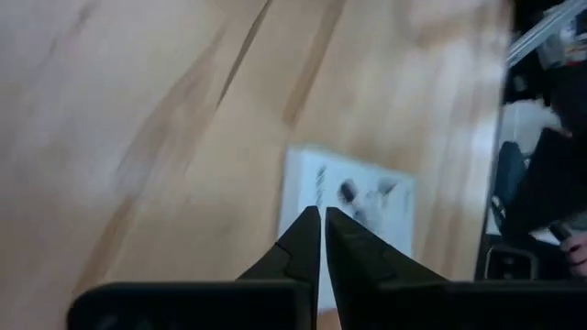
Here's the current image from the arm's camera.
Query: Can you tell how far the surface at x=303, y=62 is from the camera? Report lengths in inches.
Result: 7 inches
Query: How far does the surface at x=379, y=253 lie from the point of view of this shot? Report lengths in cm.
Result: 7 centimeters
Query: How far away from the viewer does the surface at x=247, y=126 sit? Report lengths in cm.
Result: 14 centimeters
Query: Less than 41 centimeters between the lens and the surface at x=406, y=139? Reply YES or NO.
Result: YES
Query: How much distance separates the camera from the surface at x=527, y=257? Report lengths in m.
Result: 0.32 meters
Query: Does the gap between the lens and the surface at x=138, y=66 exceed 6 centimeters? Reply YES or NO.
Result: YES
